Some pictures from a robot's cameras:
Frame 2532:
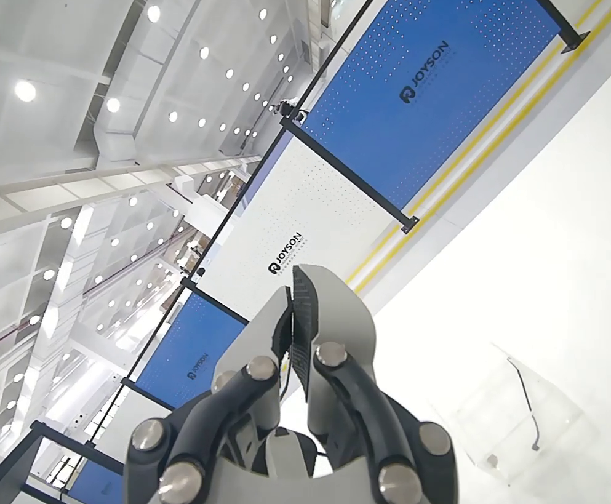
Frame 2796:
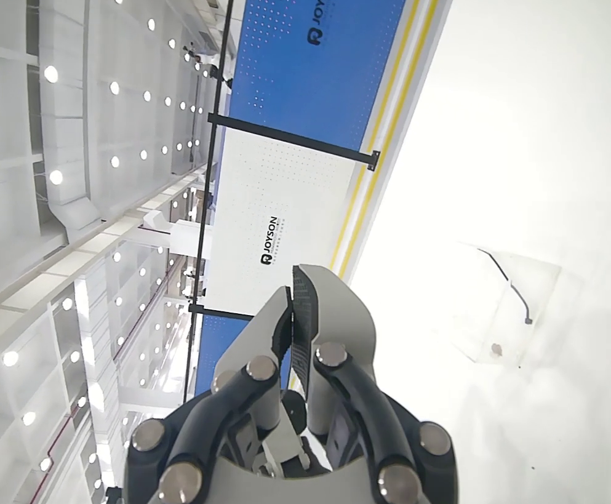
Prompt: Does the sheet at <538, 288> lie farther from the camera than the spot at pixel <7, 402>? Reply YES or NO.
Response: NO.

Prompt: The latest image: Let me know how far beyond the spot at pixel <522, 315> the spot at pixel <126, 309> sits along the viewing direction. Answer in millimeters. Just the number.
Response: 5341

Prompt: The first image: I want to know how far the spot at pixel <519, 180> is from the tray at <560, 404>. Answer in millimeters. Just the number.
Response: 370

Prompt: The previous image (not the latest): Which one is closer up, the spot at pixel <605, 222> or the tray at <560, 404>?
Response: tray at <560, 404>

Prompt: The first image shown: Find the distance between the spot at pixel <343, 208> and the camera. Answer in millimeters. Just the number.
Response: 1992

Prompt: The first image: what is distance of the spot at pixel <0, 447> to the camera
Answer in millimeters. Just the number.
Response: 3941

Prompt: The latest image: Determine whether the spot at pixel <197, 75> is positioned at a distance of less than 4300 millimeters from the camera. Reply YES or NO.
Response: NO.

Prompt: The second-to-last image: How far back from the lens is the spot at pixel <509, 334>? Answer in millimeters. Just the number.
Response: 339

